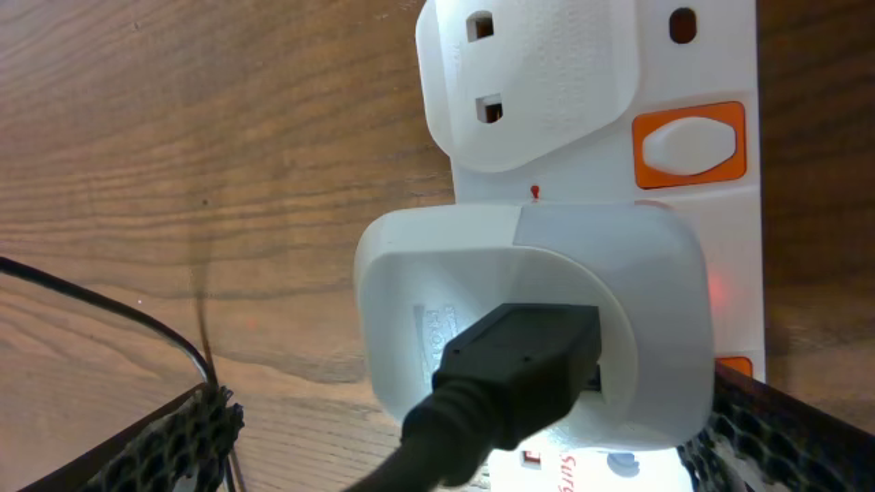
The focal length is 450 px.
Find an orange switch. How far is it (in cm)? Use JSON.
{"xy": [725, 114], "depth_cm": 8.6}
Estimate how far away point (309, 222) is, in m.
0.166
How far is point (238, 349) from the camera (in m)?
0.200
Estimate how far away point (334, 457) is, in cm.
18.5
